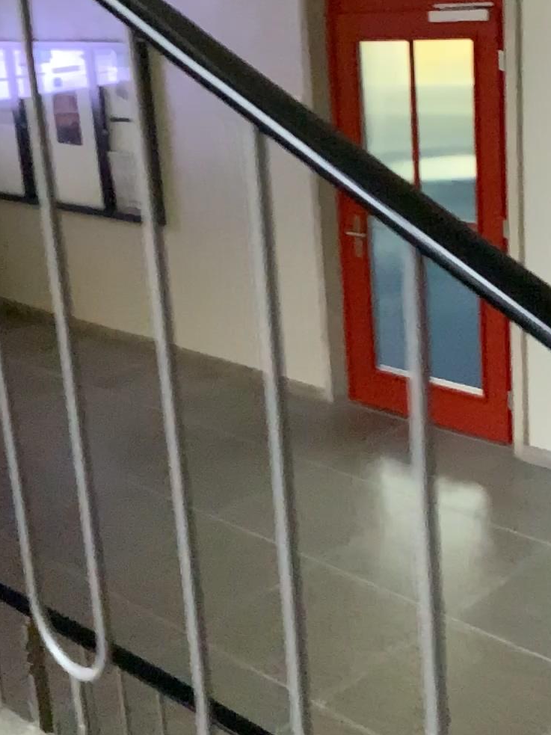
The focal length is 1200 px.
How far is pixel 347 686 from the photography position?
12.8ft

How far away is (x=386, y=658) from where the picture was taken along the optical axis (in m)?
3.95

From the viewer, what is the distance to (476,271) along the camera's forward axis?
80 centimetres

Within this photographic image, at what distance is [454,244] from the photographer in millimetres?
824

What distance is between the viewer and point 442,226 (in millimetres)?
828
